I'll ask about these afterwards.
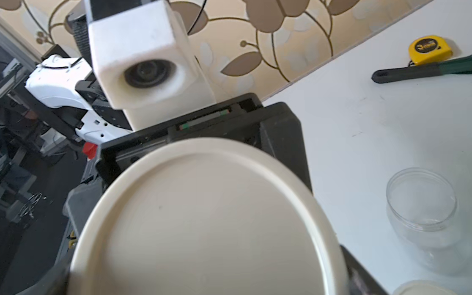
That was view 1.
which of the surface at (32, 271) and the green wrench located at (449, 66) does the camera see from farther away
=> the surface at (32, 271)
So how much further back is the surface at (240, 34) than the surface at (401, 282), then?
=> roughly 26.6 cm
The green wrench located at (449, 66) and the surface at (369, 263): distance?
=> roughly 34.2 cm
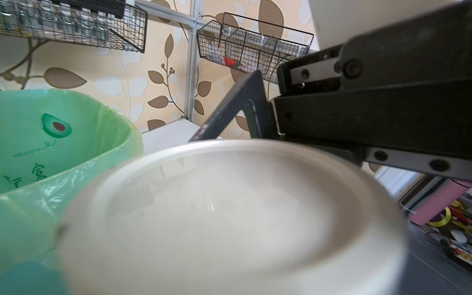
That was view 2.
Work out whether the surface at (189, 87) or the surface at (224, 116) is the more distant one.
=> the surface at (189, 87)
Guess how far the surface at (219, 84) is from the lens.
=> roughly 78.8 cm
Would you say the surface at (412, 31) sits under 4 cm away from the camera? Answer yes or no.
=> no
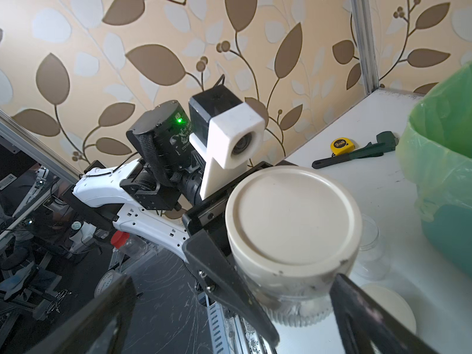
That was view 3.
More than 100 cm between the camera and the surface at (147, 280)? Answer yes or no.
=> no
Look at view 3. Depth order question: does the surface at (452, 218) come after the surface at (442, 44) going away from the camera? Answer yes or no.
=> no
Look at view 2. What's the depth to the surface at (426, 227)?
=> roughly 59.9 cm
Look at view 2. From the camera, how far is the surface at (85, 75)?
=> roughly 46.2 cm
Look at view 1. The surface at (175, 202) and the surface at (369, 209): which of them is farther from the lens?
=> the surface at (369, 209)
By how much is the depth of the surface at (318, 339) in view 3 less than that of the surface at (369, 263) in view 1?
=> 6.8 cm
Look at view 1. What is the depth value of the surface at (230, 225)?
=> roughly 9.6 cm
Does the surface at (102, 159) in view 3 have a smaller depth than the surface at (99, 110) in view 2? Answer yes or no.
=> no
